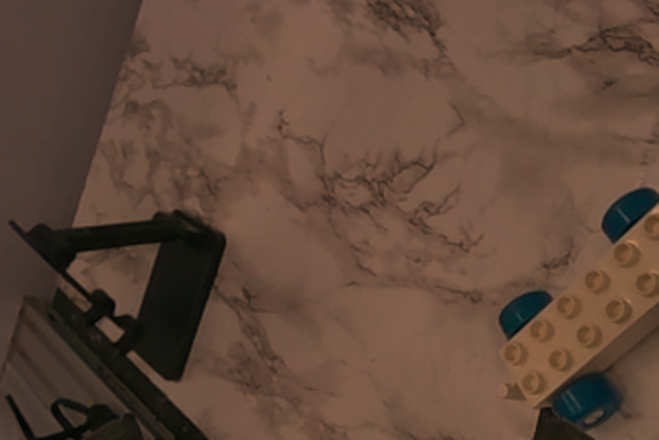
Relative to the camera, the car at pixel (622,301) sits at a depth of 32cm.
